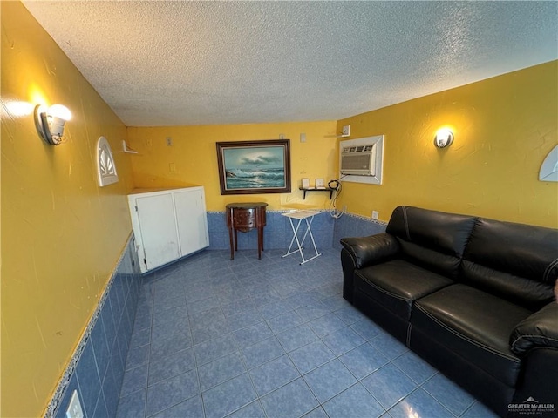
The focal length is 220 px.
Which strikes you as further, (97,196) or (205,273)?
(205,273)

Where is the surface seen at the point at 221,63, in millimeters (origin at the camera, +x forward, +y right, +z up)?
(1485, -381, 975)

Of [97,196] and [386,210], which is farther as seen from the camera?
[386,210]

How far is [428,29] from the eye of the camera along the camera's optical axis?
3.82 ft

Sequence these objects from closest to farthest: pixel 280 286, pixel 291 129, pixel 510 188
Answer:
pixel 510 188
pixel 280 286
pixel 291 129

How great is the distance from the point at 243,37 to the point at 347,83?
1052 mm

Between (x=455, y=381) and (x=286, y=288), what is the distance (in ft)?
5.18

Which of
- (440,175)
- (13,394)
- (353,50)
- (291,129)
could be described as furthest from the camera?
(291,129)

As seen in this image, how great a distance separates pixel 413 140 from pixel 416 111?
0.30 meters

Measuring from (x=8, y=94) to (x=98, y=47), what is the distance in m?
0.74

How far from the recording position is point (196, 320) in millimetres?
2096

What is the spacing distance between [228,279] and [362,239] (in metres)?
1.72

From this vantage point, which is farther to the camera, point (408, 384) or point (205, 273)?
point (205, 273)

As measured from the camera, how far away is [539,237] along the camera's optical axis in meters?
1.49

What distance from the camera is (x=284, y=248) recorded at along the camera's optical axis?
3.81 meters

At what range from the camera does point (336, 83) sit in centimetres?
190

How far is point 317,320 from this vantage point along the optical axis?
207 cm

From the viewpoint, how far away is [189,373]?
156 centimetres

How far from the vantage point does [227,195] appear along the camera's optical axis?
3670mm

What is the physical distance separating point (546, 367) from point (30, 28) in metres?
2.78

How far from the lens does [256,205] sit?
3.35m

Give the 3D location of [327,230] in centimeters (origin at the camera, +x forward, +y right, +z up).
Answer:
(377, 82, -36)

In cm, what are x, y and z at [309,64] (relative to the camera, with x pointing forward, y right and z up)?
(154, 21, 100)
